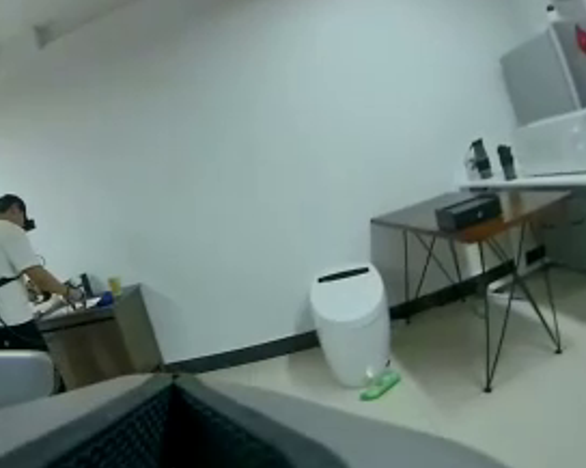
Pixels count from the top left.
the person at (1, 259) depth: 1.05 metres
the point at (42, 372) distance from lens: 0.12 metres
the point at (434, 413) depth: 1.39 metres
